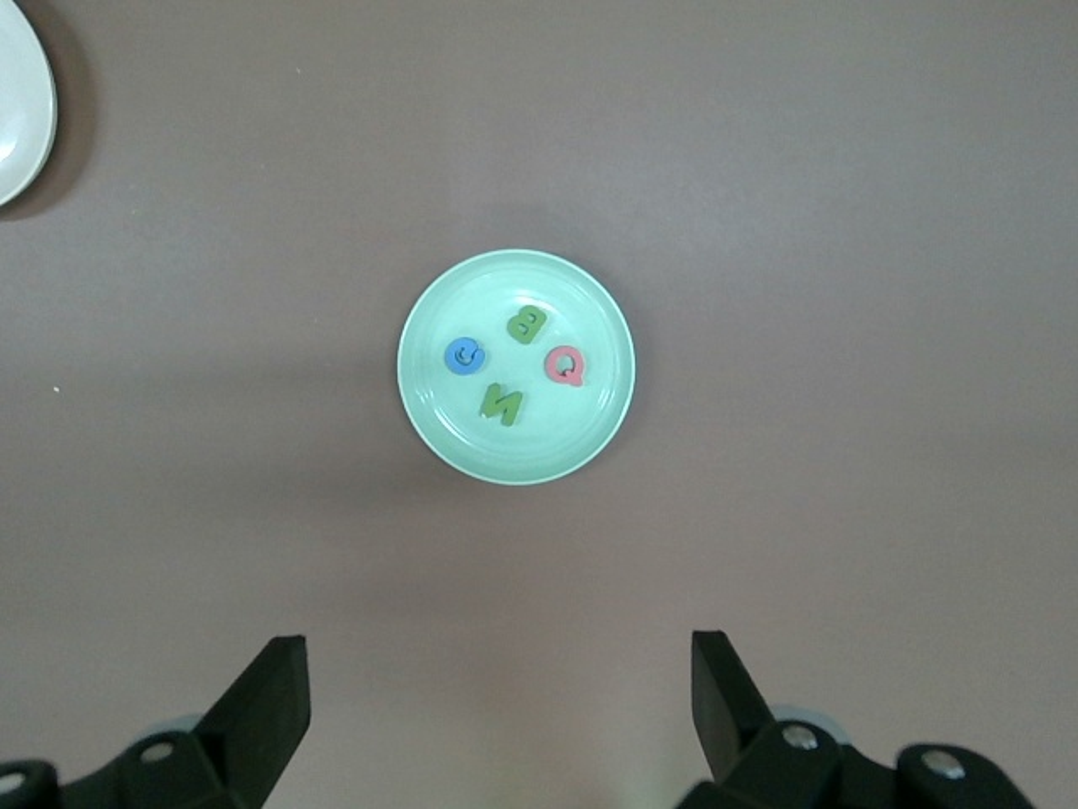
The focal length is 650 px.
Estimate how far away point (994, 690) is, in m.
0.626
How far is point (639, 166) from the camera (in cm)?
53.6
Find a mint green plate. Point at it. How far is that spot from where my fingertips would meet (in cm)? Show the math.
Where the fingertips would meet: pixel (499, 644), depth ≈ 16.4 cm
Mint green plate: pixel (514, 358), depth ≈ 56.5 cm
Forward = object depth - fingertip depth = 56.5 - 16.4 = 40.1 cm
Right of the fingertips ≈ -1.4 cm
Down from the fingertips ≈ -10.2 cm
Total distance = √(forward² + right² + down²) = √(40.1² + (-1.4)² + (-10.2)²) = 41.4 cm
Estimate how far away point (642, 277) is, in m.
0.553
